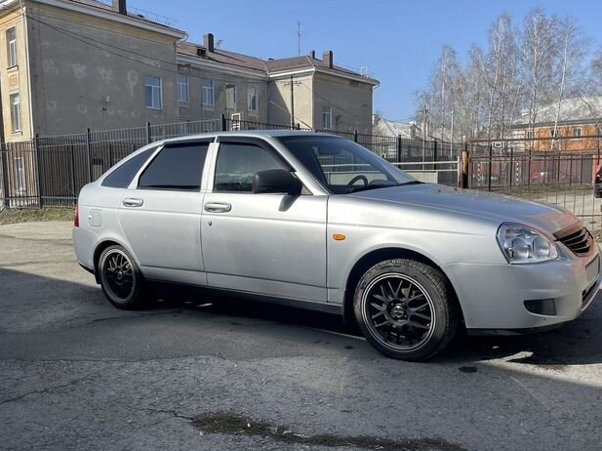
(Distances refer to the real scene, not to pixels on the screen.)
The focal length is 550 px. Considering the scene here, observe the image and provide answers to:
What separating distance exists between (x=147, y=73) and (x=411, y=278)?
3181 cm

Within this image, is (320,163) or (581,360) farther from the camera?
(320,163)

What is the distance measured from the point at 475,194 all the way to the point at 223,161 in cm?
217

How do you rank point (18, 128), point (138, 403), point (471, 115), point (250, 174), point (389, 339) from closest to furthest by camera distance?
1. point (138, 403)
2. point (389, 339)
3. point (250, 174)
4. point (18, 128)
5. point (471, 115)

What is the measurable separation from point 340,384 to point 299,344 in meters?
0.89

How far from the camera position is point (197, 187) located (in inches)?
194

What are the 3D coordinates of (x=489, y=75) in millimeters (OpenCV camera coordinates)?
(14622, -11614, 42635)

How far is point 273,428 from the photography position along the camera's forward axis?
295 cm

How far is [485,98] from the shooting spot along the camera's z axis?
1704 inches

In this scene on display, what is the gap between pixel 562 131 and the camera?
4593 cm

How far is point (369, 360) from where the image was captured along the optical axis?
12.8 feet

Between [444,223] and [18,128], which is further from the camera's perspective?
[18,128]

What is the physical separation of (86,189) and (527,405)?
472cm

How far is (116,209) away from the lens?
545 centimetres

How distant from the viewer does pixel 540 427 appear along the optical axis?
2.86 meters

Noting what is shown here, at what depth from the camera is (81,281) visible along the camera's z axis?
7.11 m

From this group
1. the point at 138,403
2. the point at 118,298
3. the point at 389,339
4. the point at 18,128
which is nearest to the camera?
the point at 138,403

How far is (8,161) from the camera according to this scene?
24.3 metres

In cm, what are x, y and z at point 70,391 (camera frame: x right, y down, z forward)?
(-147, 107, 352)

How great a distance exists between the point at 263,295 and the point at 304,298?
41 centimetres

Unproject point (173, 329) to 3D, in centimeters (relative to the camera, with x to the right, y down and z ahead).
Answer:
(-113, 92, 486)

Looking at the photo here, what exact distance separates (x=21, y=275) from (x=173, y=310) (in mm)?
3298
